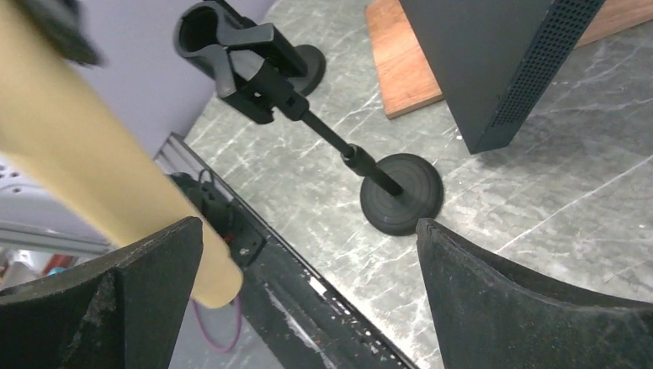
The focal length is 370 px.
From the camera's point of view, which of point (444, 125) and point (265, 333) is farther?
point (265, 333)

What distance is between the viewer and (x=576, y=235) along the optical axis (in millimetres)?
373

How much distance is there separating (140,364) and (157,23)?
728mm

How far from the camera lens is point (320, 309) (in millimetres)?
493

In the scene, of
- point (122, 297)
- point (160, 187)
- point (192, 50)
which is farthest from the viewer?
point (192, 50)

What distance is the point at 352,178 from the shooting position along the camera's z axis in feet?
1.742

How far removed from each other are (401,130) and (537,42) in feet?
0.821

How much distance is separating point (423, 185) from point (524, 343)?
15.56 inches

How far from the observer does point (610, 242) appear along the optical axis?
0.357m

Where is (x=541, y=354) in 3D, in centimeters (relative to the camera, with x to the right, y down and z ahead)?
(3.7, 2.9, 6.4)

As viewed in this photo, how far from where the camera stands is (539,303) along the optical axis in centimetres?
6.3

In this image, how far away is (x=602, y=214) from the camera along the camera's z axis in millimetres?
367

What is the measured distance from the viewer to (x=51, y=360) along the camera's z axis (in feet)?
0.221

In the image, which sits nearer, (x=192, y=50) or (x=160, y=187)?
(x=160, y=187)

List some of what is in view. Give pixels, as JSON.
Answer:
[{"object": "clip", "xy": [211, 31]}]

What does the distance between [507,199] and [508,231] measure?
3.7cm

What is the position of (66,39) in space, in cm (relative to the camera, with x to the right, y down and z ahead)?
(-7.1, -4.0, 9.6)

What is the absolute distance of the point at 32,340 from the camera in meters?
0.063
